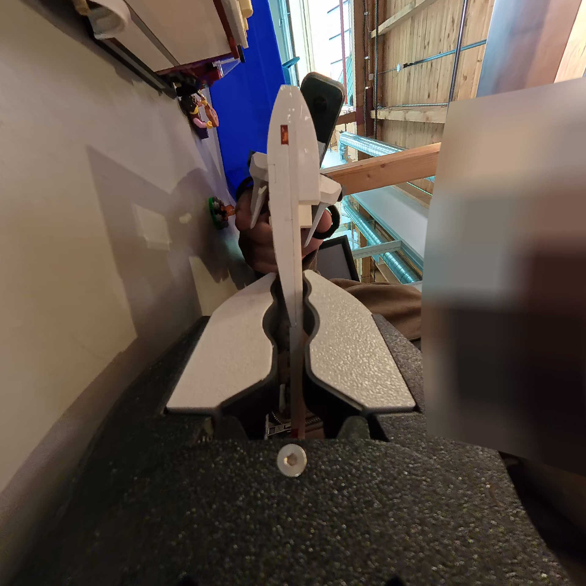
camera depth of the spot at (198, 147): 24.1 cm
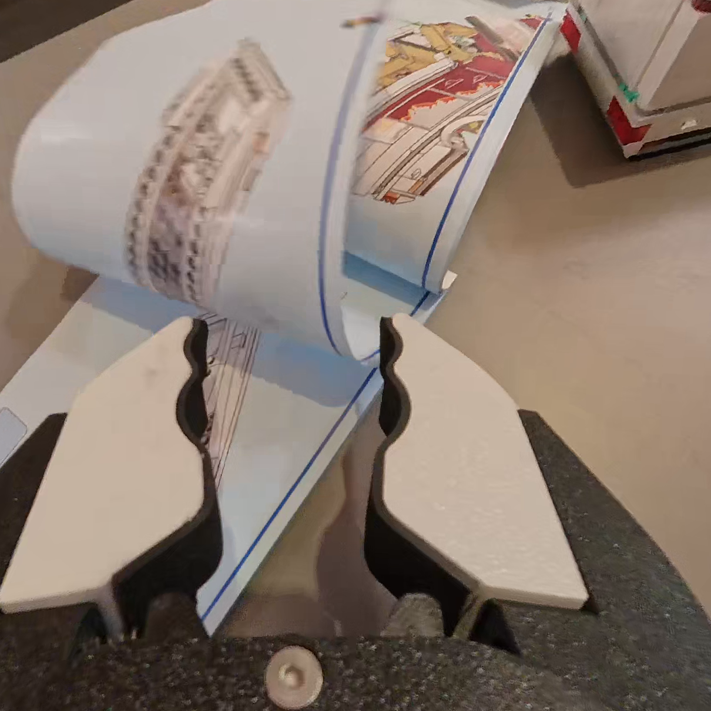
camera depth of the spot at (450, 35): 18.4 cm
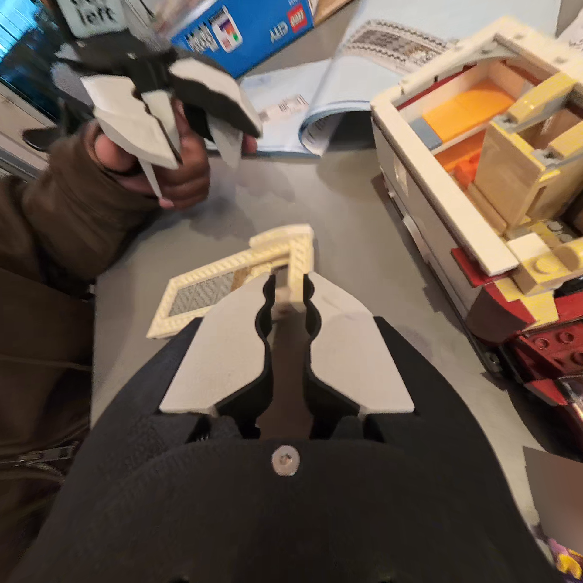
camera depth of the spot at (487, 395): 11.9 cm
